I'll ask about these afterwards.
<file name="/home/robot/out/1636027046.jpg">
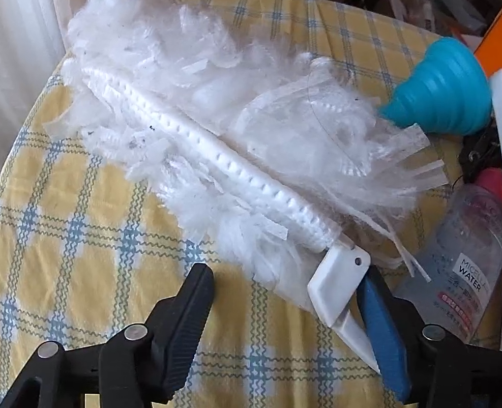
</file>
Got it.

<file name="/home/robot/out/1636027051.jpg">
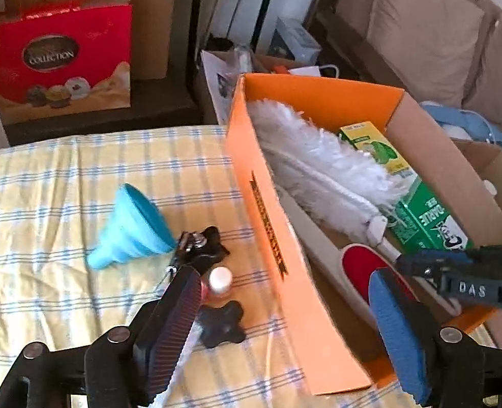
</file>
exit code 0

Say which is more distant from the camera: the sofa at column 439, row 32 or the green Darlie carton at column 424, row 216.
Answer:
sofa
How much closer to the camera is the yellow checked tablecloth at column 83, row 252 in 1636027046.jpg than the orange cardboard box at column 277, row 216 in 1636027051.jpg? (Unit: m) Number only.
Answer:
0.101
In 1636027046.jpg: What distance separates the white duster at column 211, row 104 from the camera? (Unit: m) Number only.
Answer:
0.094
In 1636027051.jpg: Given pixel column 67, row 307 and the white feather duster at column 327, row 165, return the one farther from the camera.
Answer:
white feather duster at column 327, row 165
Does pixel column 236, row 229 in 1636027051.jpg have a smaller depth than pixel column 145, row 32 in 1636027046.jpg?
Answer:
nope
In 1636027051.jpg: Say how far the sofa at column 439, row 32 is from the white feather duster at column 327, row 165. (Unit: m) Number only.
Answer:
0.906
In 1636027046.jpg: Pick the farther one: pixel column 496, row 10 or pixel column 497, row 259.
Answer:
pixel column 496, row 10
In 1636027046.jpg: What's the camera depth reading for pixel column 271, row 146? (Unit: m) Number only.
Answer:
0.091
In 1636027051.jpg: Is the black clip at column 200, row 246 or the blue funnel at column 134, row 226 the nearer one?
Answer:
blue funnel
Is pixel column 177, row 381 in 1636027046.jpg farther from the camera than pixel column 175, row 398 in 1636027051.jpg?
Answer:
nope
